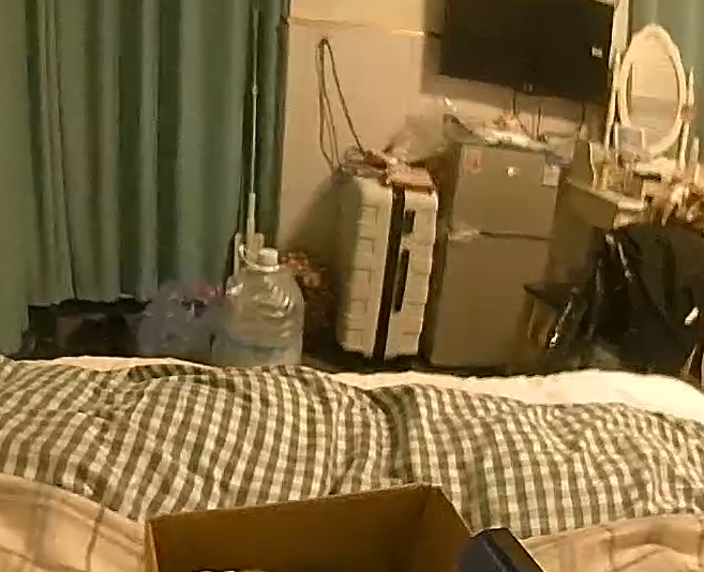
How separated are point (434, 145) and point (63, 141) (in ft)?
4.510

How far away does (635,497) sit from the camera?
0.574 meters

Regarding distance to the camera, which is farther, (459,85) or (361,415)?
(459,85)

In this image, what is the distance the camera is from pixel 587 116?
101.36 inches

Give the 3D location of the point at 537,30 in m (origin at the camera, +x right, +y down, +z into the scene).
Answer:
(0.769, -0.990, 2.393)

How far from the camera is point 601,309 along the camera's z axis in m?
1.636

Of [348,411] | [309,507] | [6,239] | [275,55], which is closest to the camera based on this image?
[309,507]

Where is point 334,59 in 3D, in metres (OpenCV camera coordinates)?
(-0.034, -0.844, 2.374)

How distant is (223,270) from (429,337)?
858mm

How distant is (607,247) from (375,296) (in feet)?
2.817

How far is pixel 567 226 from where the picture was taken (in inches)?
96.02

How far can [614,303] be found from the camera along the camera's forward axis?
1.624 m

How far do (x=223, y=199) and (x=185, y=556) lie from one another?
2186mm

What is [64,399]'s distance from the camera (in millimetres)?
600

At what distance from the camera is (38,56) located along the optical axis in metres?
2.103

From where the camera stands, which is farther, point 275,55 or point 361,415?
point 275,55

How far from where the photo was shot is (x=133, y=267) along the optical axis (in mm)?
2514

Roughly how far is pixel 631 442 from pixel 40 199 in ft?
7.350

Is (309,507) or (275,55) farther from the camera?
(275,55)

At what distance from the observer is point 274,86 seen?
2.370 meters

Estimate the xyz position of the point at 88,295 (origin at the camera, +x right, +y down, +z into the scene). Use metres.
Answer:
(-1.049, 0.029, 2.490)

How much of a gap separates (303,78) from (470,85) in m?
0.647

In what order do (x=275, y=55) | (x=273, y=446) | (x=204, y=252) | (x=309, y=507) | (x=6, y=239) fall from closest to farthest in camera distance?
(x=309, y=507) < (x=273, y=446) < (x=6, y=239) < (x=275, y=55) < (x=204, y=252)
